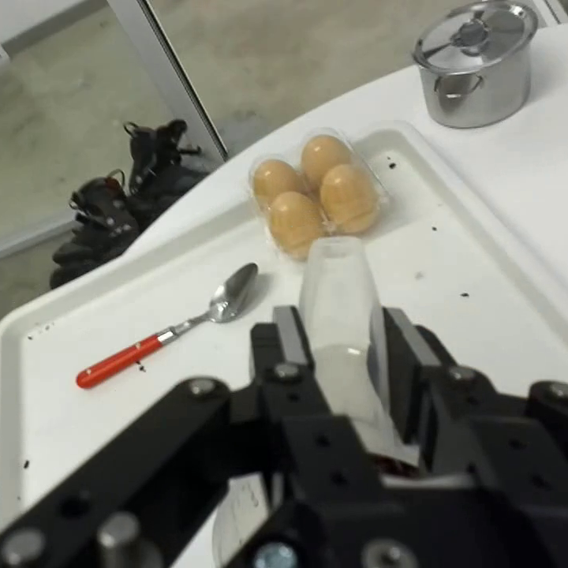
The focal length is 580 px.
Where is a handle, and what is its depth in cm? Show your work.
Location: (122, 360)
Edges: (76, 384), (160, 341)
Apparent span = sqrt((160 - 76)**2 + (384 - 341)**2) = 94 px
Physical span ~ 8.3 cm
Distance from the camera = focal length * physical span / apparent span = 580 * 8.3 / 94 = 51.2 cm
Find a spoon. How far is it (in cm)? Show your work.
Location: (224, 310)
Edges: (95, 386), (253, 282)
Apparent span = sqrt((253 - 95)**2 + (386 - 282)**2) = 189 px
Physical span ~ 16.9 cm
Distance from the camera = focal length * physical span / apparent span = 580 * 16.9 / 189 = 51.9 cm
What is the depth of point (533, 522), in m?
0.078
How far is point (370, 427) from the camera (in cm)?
14.0
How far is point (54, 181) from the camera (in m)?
2.420
